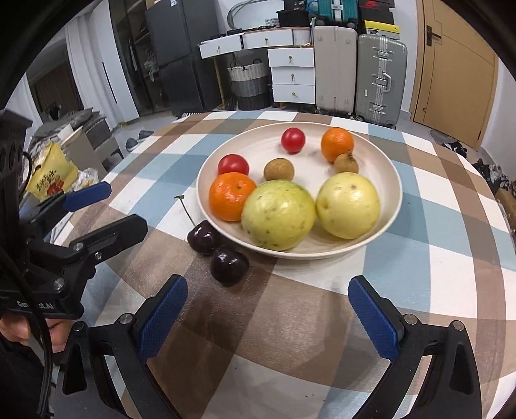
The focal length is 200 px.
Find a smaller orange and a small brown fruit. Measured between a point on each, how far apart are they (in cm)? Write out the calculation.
Smaller orange: at (230, 191), depth ≈ 17.1 cm
Small brown fruit: at (276, 169), depth ≈ 20.0 cm
Difference in the image plane ≈ 5.1 cm
Depth difference = 20.0 − 17.1 = 2.9 cm
Total distance = √(difference in the image plane² + depth difference²) = √(5.1² + 2.9²) = 5.9 cm
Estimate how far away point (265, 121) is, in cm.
35.2
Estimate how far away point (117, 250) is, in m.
0.09
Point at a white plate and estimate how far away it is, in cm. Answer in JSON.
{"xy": [258, 146], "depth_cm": 26.9}
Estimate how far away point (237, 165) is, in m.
0.21
